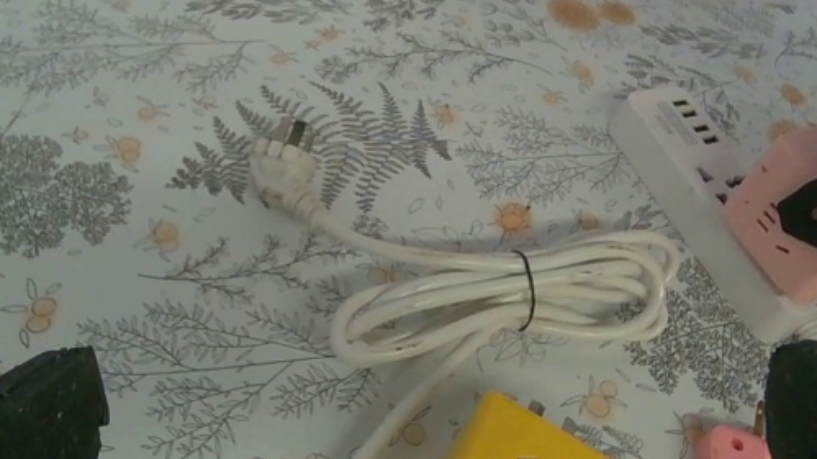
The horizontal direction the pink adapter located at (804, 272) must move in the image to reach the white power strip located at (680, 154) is left.
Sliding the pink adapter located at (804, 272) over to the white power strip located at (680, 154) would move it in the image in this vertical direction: up.
